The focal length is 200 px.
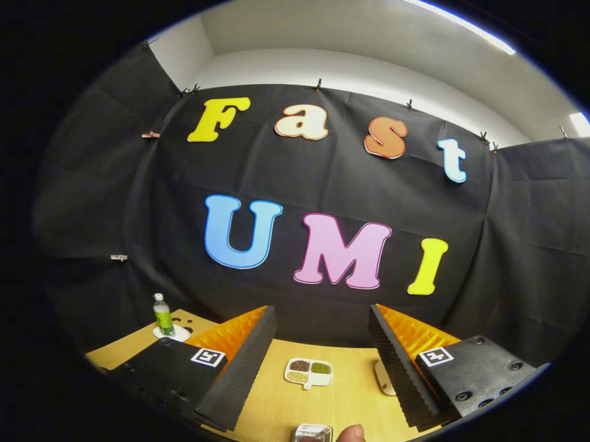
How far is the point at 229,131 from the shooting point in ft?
2.257

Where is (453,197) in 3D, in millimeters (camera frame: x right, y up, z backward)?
(635, 118, -630)

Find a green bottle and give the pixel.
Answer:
(163,314)

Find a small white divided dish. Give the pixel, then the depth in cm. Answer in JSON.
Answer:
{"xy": [310, 372], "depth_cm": 48.0}

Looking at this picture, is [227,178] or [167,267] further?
[167,267]

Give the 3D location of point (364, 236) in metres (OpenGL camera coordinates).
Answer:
(0.237, -0.059, -0.664)

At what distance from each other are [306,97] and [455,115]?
0.782 m

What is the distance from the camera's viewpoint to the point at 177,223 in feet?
2.445

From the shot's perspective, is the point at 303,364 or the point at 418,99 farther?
the point at 418,99

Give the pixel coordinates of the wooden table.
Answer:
(351, 399)

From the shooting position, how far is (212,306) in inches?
30.12

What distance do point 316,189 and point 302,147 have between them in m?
0.183

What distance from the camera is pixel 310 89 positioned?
0.653 metres

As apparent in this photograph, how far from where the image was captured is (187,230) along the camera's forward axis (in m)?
0.741

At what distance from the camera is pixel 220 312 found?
2.499ft

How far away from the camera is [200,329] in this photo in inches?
26.38

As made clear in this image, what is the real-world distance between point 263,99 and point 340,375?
120.8 centimetres

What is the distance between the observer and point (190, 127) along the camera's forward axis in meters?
0.709

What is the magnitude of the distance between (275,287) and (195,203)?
48.2cm
